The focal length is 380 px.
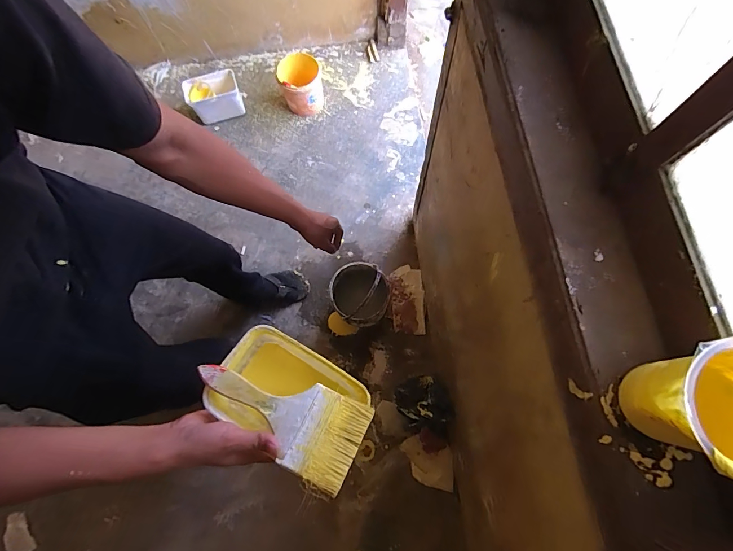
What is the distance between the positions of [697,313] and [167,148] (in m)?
0.588

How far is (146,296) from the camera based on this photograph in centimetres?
135.6

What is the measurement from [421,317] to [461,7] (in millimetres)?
916

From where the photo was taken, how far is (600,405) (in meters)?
0.357

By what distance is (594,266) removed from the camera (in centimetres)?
39.4

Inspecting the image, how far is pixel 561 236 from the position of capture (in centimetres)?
41.0

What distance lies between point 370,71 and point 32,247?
1437 millimetres

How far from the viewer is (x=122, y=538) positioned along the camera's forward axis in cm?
117.5

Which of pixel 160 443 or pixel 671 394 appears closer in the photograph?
pixel 671 394

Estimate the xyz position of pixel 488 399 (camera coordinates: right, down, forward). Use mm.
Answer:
(238, 241, 733)

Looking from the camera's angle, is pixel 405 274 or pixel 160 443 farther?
pixel 405 274

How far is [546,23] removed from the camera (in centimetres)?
44.8

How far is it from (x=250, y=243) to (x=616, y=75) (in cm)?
123.3

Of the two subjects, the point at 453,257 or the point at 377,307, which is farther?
the point at 377,307

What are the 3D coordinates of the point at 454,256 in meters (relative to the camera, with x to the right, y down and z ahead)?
(0.197, -0.042, 0.845)

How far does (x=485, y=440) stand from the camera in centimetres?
78.3

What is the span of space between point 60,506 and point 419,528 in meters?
1.127

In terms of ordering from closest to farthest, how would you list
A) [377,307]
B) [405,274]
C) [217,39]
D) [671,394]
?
[671,394] → [377,307] → [405,274] → [217,39]

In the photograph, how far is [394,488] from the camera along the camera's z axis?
1.148 metres

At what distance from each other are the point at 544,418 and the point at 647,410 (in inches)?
7.05

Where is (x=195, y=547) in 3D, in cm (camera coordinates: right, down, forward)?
(-55.5, 88.3, 122.0)

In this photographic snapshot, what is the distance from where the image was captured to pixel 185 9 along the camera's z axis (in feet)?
4.535

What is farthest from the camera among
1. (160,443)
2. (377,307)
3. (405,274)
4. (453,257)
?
(405,274)
